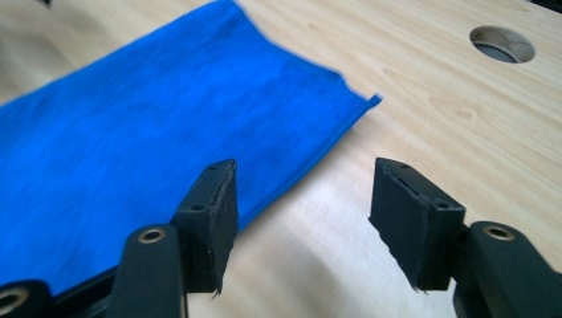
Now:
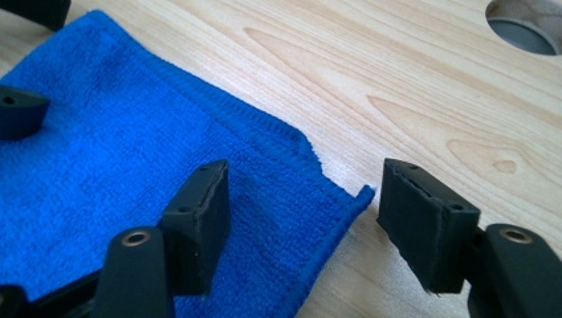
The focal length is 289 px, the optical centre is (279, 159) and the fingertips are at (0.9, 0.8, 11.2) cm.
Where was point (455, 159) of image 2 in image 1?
[433, 107]
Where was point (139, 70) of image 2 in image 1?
[247, 30]
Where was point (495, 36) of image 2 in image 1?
[473, 47]
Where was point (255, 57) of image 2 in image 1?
[314, 40]
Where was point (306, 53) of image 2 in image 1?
[347, 42]
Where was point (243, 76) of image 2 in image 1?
[305, 49]
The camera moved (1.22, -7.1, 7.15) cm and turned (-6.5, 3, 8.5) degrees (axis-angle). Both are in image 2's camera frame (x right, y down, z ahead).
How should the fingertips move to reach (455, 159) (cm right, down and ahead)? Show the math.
In image 1: (433, 107)
Lens distortion: small
Corrected for the turn = (433, 107) rotated by (6.5, -3, -8.5) degrees = (407, 53)
Parallax in y = 53 − 159 = -106 px
Pixels from centre = 53 − 159 = -106 px
Depth = (focal length × move down − pixels from centre × move ahead) / parallax = (289 × (-7.1) − (-106) × 7.15) / (-106) = (-2051.9 − (-757.9)) / (-106) = -1294 / (-106) = 12.2 cm
Right of the camera = (x − centre x) × depth / focal length = (455 − 279) × 12.2 / 289 = 7.4 cm
Down from the camera = (y − centre y) × depth / focal length = (159 − 159) × 12.2 / 289 = 0.0 cm
Offset = (right, down, depth) − fingertips = (7.4, 0.0, 12.2) − (0.9, 0.8, 11.2) = (6.5, -0.8, 1.0) cm
If I closed now, would that point be between the fingertips? no
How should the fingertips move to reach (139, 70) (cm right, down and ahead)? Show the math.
In image 1: (247, 30)
Lens distortion: small
Corrected for the turn = (247, 30) rotated by (6.5, -3, -8.5) degrees = (207, -5)
Parallax in y = -5 − 70 = -75 px
Pixels from centre = -5 − 159 = -164 px
Depth = (focal length × move down − pixels from centre × move ahead) / parallax = (289 × (-7.1) − (-164) × 7.15) / (-75) = (-2051.9 − (-1172.6)) / (-75) = -879.3 / (-75) = 11.7 cm
Right of the camera = (x − centre x) × depth / focal length = (139 − 279) × 11.7 / 289 = -5.7 cm
Down from the camera = (y − centre y) × depth / focal length = (70 − 159) × 11.7 / 289 = -3.6 cm
Offset = (right, down, depth) − fingertips = (-5.7, -3.6, 11.7) − (0.9, 0.8, 11.2) = (-6.6, -4.4, 0.5) cm
If I closed now, would that point be between the fingertips? no
